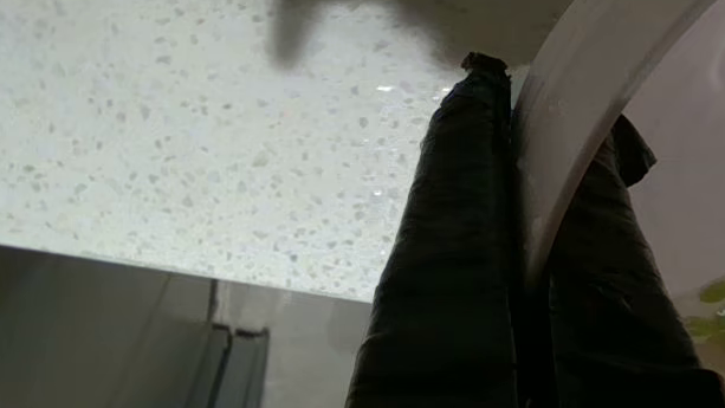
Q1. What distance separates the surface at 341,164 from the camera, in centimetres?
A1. About 26.7 centimetres.

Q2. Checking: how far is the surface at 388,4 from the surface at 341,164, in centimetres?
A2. Somewhere around 5.9 centimetres.

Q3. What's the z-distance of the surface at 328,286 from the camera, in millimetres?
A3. 293 millimetres, roughly.

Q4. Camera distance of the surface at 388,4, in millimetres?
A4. Estimated at 239 millimetres.

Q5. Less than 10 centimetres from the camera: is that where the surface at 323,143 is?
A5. No.

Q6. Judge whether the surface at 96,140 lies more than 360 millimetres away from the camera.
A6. No.

